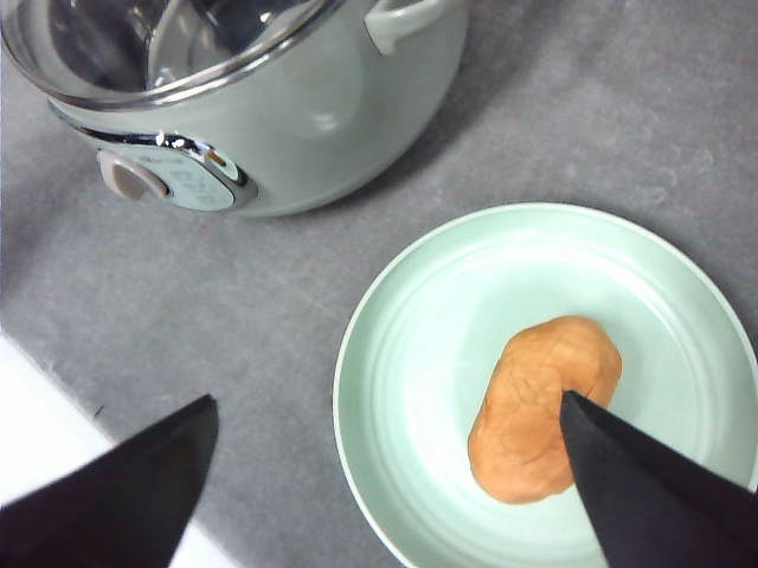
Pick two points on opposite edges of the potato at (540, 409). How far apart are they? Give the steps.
True size ≈ 8.9 cm
Edge pixels: (499, 500), (583, 317)
Size in the image = √((583 - 499)² + (500 - 317)²) = 201 px
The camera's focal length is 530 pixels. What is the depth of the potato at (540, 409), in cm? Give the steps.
Depth = focal length × true size / size in the image = 530 × 8.9 / 201 = 23.5 cm
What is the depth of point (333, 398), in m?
0.286
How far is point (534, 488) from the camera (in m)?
0.221
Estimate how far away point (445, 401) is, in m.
0.294
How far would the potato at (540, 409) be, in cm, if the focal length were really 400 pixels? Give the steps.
Depth = focal length × true size / size in the image = 400 × 8.9 / 201 = 17.7 cm
